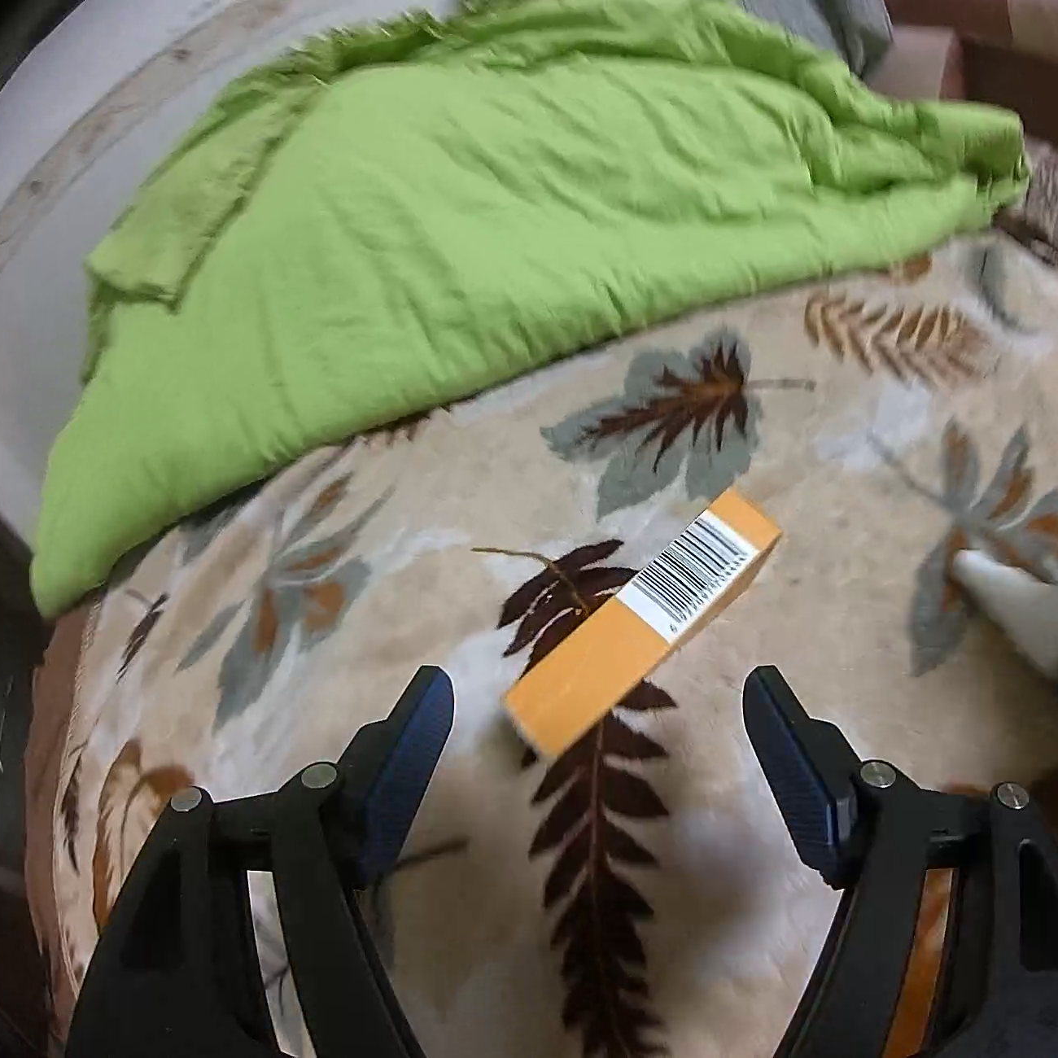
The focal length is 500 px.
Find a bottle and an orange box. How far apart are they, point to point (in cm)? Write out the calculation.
Bottle: at (1010, 599), depth ~ 15.1 cm
Orange box: at (644, 623), depth ~ 14.1 cm
Offset in the image plane ~ 15.4 cm
Depth offset = 15.1 - 14.1 = 1.0 cm
Distance = sqrt(offset in the image plane**2 + depth offset**2) = sqrt(15.4**2 + 1.0**2) = 15.4 cm
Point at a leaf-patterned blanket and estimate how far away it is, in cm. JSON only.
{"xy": [847, 489], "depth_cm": 21.2}
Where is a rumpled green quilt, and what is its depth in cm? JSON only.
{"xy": [481, 229], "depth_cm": 31.9}
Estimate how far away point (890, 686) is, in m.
0.152
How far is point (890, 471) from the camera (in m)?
0.213
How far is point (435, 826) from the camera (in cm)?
14.4
